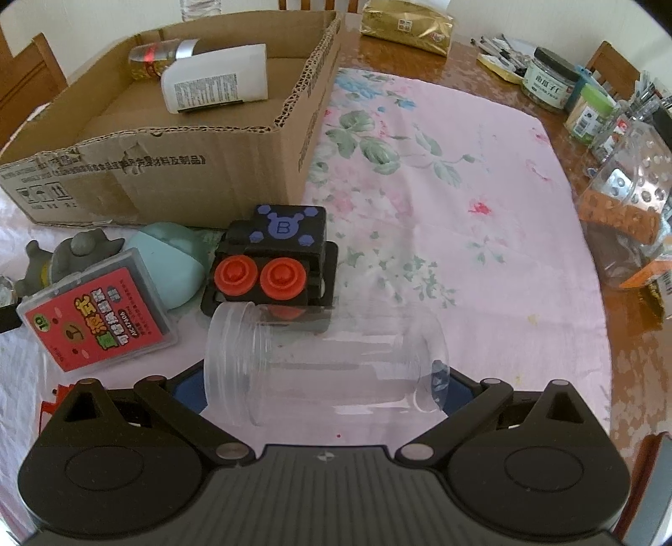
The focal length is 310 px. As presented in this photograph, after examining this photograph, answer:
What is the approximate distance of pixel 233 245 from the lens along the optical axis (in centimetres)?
14.0

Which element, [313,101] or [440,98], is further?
[440,98]

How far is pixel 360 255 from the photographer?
181 mm

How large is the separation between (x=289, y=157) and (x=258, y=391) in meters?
0.103

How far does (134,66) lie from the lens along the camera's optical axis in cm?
23.6

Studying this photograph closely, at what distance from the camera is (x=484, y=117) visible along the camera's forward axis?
10.21 inches

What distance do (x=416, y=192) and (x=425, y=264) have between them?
0.058 metres

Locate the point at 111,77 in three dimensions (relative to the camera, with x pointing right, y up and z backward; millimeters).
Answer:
(-239, 235, -226)

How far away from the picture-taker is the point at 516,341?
161 mm

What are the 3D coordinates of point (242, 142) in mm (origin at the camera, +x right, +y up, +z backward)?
(-34, 61, -117)

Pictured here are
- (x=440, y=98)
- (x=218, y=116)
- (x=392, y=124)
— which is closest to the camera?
(x=218, y=116)

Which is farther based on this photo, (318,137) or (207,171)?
(318,137)

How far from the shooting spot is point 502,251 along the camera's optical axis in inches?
7.36

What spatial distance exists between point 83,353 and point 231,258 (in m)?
0.105

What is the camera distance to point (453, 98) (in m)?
0.272

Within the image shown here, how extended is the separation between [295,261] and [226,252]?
0.033m

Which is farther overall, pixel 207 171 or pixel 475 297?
pixel 475 297

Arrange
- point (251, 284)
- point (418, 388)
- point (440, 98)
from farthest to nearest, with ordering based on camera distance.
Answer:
point (440, 98), point (251, 284), point (418, 388)

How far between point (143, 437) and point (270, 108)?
0.771 ft

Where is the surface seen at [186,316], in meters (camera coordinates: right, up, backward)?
(-0.078, -0.016, -0.162)

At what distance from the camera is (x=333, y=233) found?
0.615ft

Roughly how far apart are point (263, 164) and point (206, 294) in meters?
0.075

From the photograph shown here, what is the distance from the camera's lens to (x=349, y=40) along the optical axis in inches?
13.23
